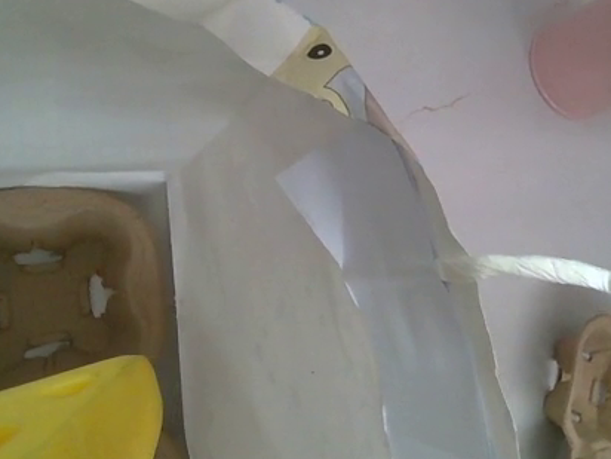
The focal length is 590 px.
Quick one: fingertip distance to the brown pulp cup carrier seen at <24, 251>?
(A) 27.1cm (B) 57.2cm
A

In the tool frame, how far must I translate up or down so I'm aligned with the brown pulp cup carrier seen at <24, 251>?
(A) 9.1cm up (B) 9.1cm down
B

